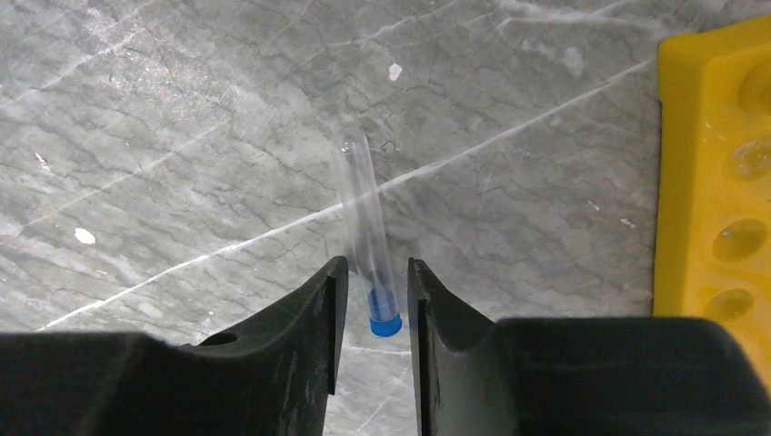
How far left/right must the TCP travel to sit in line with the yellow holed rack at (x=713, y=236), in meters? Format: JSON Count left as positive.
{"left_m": -0.12}
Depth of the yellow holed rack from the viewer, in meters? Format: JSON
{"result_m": 0.13}
